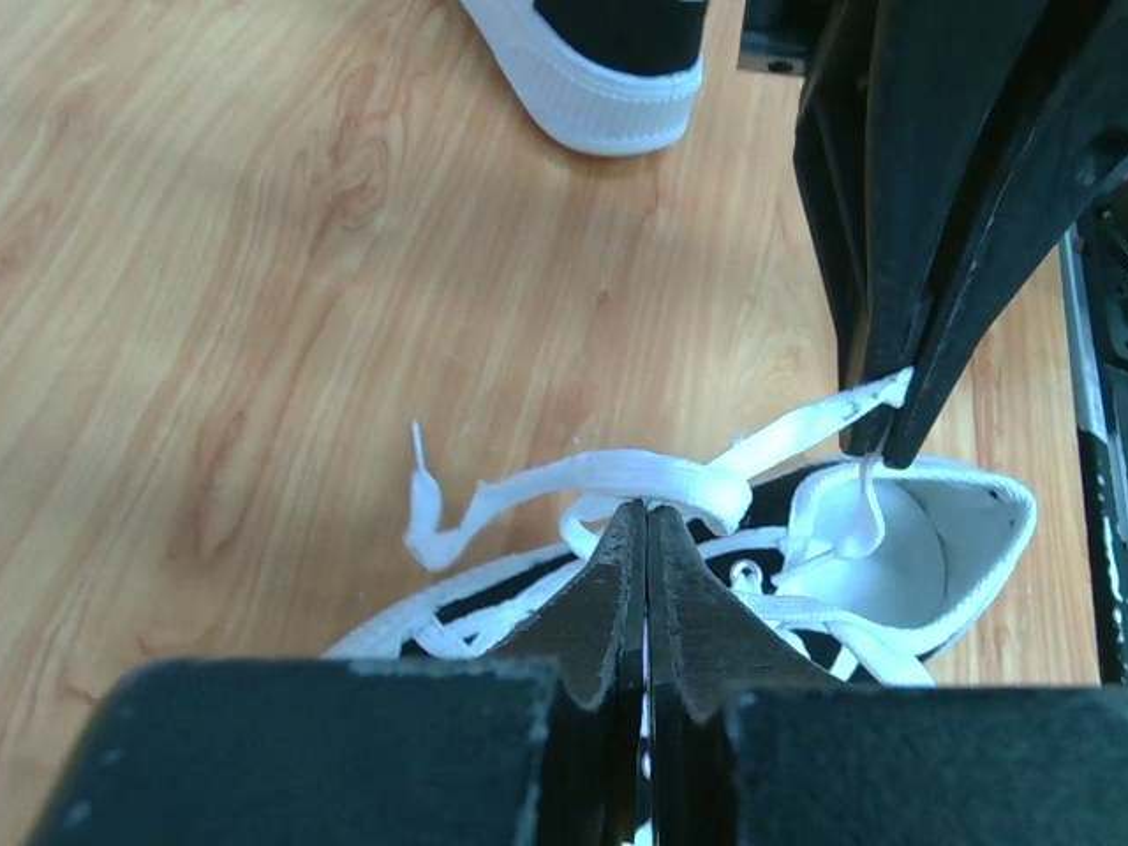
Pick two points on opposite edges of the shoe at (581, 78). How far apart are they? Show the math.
Real span ≈ 8.2 cm
Edges: (506, 78), (702, 78)
Span in the image = 702 - 506 = 196 px
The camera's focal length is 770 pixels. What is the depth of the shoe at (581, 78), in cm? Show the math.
Depth = focal length × real span / span in the image = 770 × 8.2 / 196 = 32.2 cm
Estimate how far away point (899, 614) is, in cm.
26.1
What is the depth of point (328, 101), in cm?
29.5
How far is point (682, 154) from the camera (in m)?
0.360
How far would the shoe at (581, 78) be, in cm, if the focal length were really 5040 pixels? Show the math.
Depth = focal length × real span / span in the image = 5040 × 8.2 / 196 = 210.9 cm
